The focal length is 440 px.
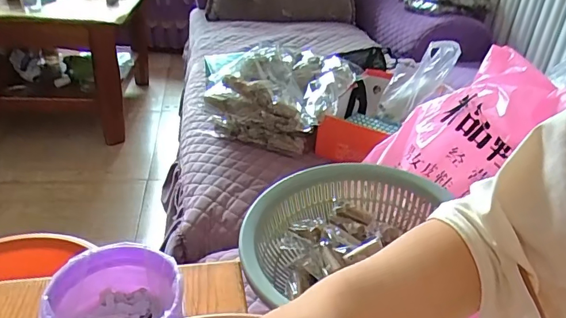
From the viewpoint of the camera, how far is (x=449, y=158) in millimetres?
663

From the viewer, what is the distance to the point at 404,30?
4.959 feet

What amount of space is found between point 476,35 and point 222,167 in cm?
106.6

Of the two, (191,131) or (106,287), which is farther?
(191,131)

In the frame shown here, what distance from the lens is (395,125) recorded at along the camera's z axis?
899mm

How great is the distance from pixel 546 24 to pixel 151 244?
4.322 feet

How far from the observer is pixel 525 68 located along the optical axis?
64.6 cm

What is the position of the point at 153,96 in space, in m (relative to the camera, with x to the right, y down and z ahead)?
(-0.603, -0.292, 2.077)

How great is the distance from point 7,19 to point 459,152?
1449 mm

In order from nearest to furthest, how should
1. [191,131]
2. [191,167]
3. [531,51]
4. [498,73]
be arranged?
[498,73] < [191,167] < [191,131] < [531,51]

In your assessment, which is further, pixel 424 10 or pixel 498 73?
pixel 424 10

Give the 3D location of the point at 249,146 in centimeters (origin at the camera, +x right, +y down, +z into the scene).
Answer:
(-6.7, -2.6, 90.4)

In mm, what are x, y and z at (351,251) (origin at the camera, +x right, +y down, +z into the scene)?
(85, 116, 553)

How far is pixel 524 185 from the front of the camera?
0.957 ft

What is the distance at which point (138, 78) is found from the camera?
6.806 feet

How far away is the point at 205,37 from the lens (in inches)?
58.63

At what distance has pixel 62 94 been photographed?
1641mm

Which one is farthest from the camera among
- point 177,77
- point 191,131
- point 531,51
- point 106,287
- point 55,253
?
point 177,77

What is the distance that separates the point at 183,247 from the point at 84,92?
1.15 metres

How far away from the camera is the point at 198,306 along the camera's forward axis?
1.533 ft

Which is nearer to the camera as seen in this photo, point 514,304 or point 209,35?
point 514,304

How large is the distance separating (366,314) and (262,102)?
0.67 metres

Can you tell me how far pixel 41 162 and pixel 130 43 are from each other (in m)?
0.81
